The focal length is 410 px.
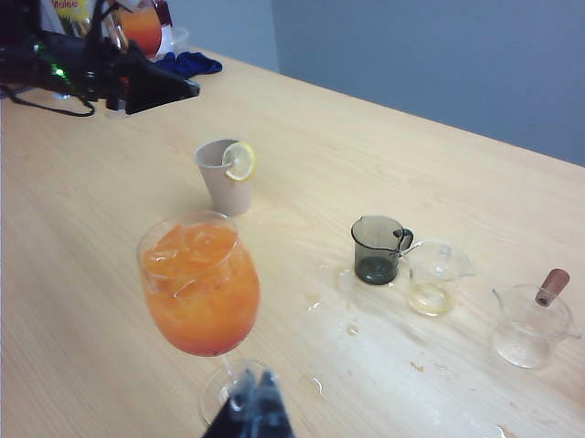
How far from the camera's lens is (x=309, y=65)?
89.24 inches

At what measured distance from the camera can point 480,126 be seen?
1.773m

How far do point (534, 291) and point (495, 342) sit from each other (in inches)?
2.49

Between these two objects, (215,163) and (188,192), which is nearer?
(215,163)

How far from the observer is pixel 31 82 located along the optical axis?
389 millimetres

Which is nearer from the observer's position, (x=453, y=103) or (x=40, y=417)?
(x=40, y=417)

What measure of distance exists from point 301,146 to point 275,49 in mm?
1829

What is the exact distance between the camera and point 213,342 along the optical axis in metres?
0.271

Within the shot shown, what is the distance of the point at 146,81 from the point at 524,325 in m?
0.458

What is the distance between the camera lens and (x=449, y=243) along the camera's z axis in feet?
1.745

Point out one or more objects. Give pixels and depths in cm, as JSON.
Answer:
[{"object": "goblet", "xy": [202, 292], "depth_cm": 25.0}]

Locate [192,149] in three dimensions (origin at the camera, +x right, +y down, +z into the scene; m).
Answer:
(-0.197, -0.128, 0.776)

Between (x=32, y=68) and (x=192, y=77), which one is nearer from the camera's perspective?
(x=32, y=68)

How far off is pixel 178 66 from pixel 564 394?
1037mm

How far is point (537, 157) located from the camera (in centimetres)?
67.2

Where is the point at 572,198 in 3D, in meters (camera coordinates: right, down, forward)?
(0.386, -0.027, 0.586)

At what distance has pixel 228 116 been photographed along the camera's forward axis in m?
0.876

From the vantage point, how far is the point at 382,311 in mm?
458
